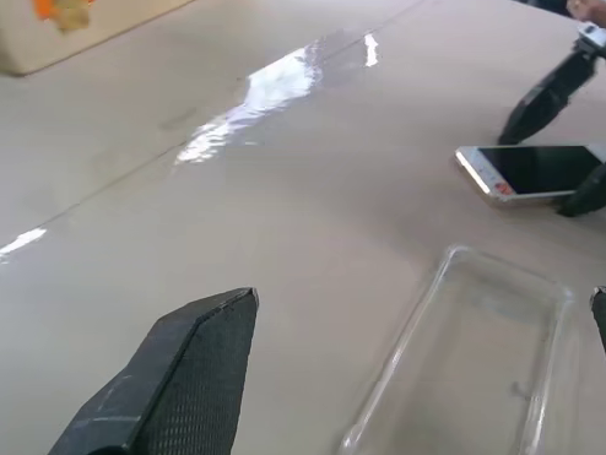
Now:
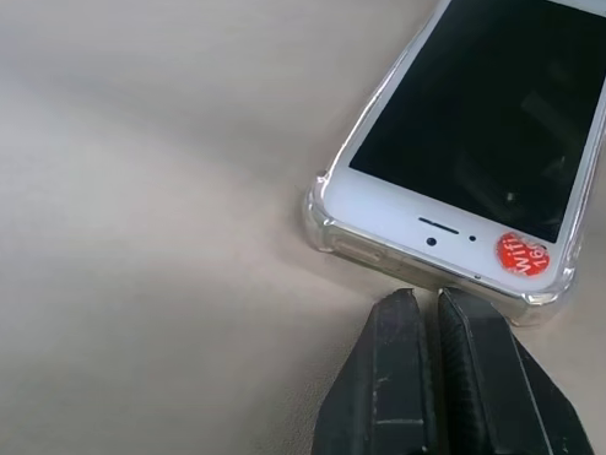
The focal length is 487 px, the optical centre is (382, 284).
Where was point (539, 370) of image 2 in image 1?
on the gripper
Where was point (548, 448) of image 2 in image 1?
on the gripper
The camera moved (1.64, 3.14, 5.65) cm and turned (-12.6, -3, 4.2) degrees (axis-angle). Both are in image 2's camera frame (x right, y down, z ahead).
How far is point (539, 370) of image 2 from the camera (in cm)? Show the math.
Same point in image 1: it moves with the camera, so can't triangulate
Depth ≈ 6.9 cm
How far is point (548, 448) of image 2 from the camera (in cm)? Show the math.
Same point in image 1: it moves with the camera, so can't triangulate
Depth ≈ 5.9 cm
